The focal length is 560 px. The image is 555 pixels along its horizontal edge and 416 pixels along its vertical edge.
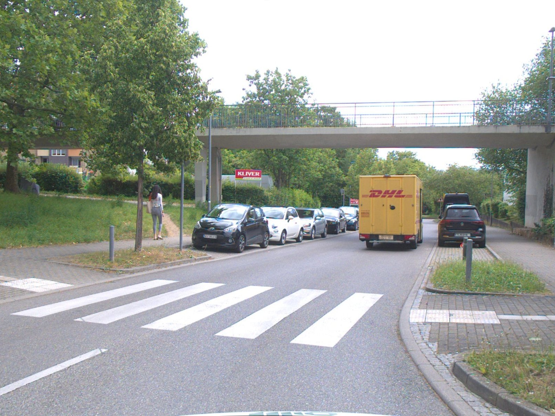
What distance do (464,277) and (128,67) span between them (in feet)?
28.9

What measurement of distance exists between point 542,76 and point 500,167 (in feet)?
19.5

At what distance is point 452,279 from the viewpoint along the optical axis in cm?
1030

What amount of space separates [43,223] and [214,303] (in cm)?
1124

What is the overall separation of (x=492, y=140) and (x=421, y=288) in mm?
21109

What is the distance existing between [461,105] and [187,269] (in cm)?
2021

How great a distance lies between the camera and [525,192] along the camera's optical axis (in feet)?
116

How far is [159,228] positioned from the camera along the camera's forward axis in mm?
19361

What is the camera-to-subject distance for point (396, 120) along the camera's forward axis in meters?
34.6

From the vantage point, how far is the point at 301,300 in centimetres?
883

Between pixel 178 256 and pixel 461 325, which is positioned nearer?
pixel 461 325

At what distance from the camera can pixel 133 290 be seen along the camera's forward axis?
9424mm

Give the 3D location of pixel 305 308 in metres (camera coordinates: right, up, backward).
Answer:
(0.40, -1.39, -8.18)

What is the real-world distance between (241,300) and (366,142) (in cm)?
2264

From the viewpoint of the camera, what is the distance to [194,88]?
44.5 ft

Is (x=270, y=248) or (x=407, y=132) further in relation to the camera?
(x=407, y=132)

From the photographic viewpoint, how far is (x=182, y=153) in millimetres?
14458

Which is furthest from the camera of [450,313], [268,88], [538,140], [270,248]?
[268,88]

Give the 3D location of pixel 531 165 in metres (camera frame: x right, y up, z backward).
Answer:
(14.74, 2.33, -32.89)

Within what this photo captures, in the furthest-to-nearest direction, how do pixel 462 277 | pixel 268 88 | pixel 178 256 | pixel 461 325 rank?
pixel 268 88 → pixel 178 256 → pixel 462 277 → pixel 461 325

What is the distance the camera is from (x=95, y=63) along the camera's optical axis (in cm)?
1319

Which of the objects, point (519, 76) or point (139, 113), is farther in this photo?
point (519, 76)

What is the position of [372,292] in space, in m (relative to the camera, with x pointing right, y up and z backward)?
(1.67, -1.41, -9.92)
